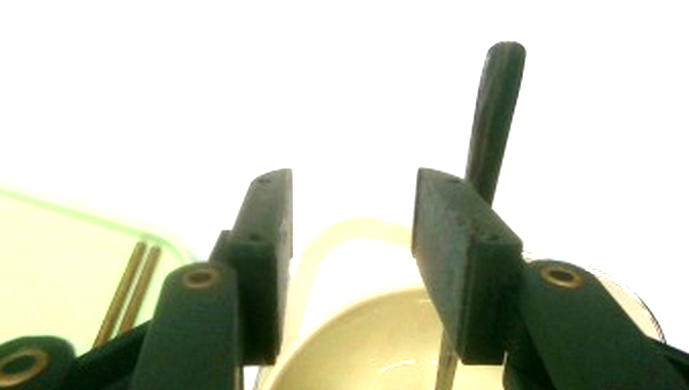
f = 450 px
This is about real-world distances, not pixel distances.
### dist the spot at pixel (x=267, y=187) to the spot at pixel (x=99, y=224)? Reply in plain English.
Just about 17.3 cm.

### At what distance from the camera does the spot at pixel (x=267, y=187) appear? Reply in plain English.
Estimated at 9.4 cm.

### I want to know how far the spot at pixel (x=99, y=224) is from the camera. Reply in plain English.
22.5 cm from the camera.

